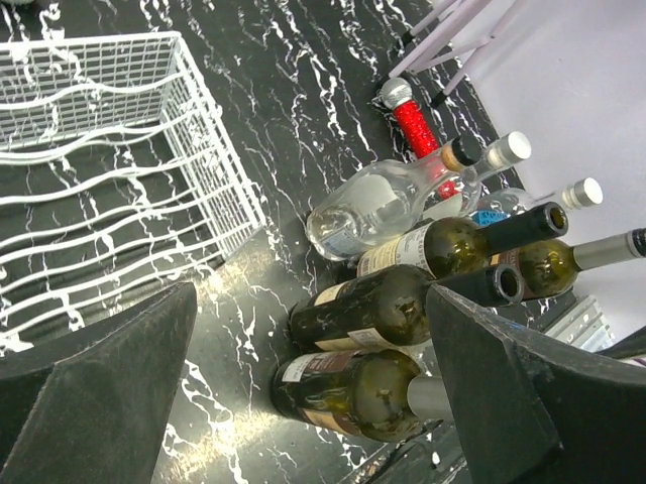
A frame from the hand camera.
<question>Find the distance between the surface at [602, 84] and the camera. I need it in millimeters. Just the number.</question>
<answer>667</answer>
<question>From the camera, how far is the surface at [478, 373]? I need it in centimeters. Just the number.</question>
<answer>10.4</answer>
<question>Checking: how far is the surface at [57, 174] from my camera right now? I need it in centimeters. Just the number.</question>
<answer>42.3</answer>
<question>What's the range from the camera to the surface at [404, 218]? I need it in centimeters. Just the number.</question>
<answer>43.1</answer>
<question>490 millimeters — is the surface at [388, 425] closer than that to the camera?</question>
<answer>Yes</answer>
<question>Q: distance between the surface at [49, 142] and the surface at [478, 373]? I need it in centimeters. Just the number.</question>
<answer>48.8</answer>
